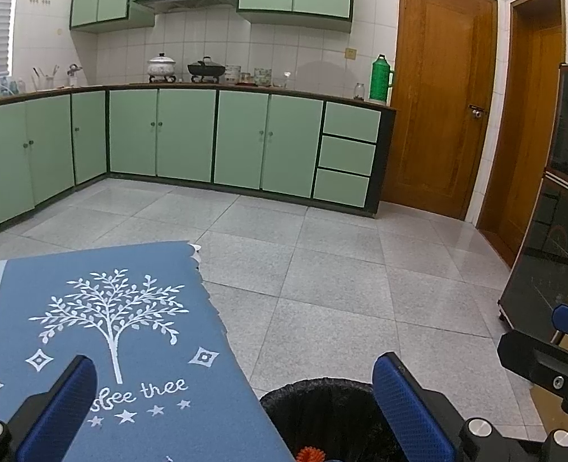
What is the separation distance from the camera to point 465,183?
8.880 feet

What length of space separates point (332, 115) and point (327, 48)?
77.0 centimetres

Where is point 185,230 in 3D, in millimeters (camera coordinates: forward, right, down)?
(1842, -540, -8)

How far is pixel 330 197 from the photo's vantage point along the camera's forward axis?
2385 mm

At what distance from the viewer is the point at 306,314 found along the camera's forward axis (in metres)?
1.29

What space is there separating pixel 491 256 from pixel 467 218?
2.385ft

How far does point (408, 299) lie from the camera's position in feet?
4.88

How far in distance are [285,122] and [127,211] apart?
1.18 m

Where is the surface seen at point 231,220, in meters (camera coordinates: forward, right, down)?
(2.030, -0.314, -0.063)

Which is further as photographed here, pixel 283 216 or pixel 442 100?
pixel 442 100

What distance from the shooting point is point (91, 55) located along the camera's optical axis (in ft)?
8.53

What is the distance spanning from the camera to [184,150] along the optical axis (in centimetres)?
241.6

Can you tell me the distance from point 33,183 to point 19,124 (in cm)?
41.1

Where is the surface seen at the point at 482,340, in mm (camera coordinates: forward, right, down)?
(1260, 878, 443)

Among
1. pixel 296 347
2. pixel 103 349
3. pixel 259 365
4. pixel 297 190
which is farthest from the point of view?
pixel 297 190

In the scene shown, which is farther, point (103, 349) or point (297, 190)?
point (297, 190)

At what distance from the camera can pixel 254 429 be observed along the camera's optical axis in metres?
0.27

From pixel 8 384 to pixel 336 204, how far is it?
2.28 metres

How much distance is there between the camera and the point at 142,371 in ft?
1.04

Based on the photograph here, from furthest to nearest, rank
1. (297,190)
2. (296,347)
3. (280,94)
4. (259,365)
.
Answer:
(297,190) → (280,94) → (296,347) → (259,365)

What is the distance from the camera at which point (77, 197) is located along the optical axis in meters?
2.10

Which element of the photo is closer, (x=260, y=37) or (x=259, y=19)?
(x=259, y=19)

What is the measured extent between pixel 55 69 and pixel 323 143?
2281 mm
